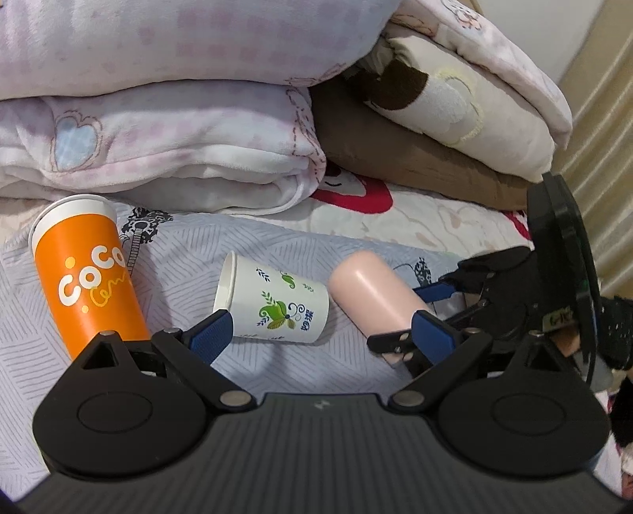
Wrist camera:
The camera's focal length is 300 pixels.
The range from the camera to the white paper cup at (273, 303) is 20.0 cm.
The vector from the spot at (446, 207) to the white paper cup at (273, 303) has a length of 44.8 cm.
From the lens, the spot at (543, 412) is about 4.3 cm away.
